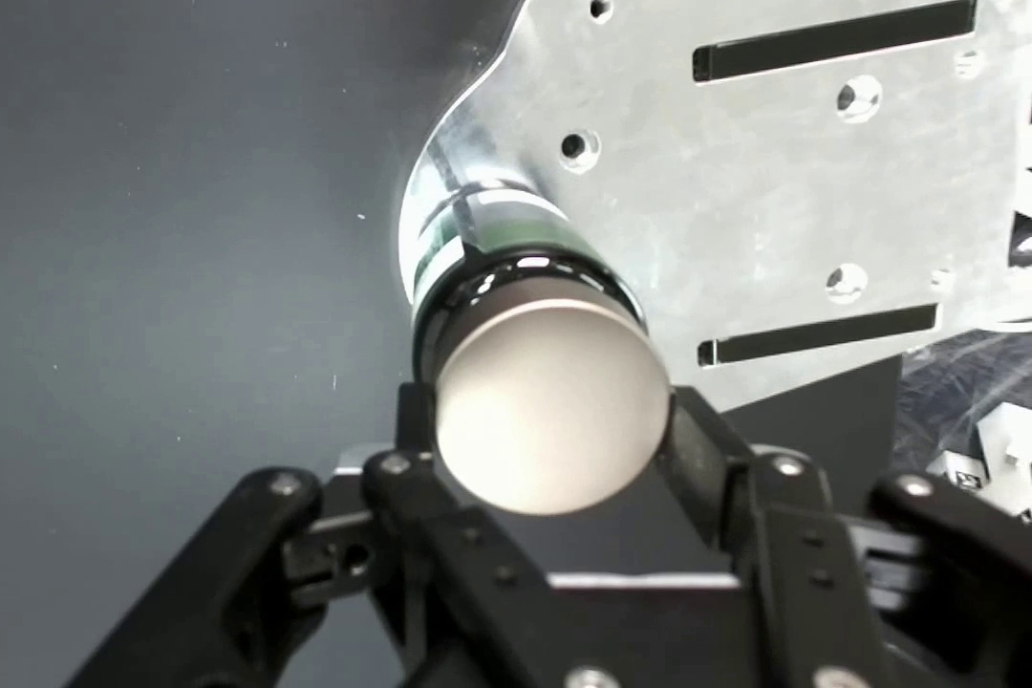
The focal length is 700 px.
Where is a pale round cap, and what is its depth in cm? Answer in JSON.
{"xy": [554, 388], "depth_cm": 15.7}
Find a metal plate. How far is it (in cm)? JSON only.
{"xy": [745, 192], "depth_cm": 26.2}
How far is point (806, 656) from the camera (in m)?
0.073
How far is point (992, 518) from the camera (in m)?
0.109
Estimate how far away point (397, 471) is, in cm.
12.0
